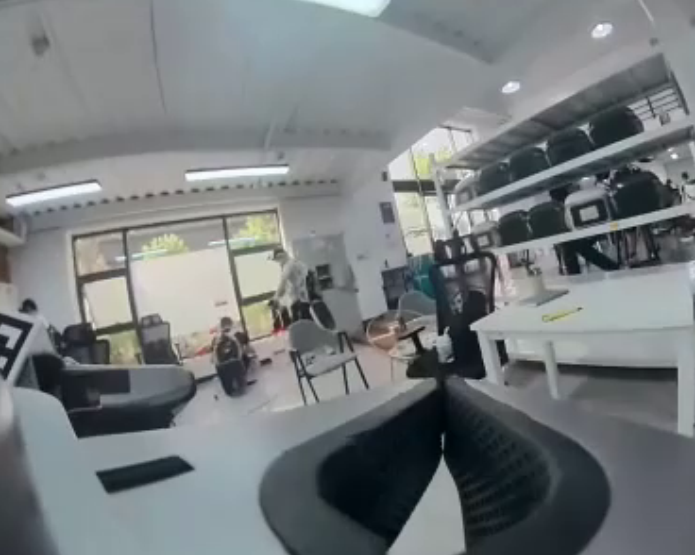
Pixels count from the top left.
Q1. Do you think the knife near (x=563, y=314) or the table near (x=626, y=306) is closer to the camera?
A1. The table.

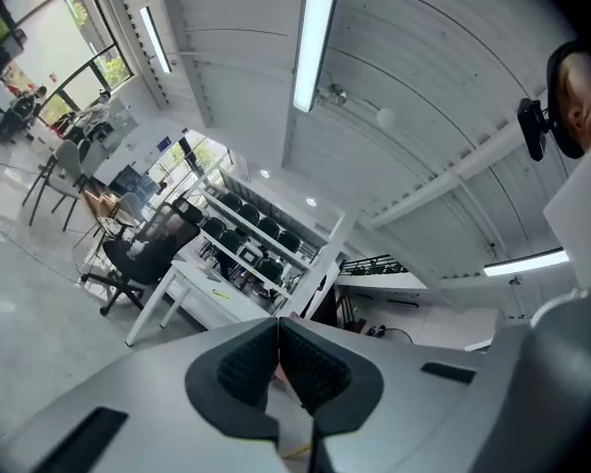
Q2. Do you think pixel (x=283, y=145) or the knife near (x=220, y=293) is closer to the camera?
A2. The knife near (x=220, y=293).

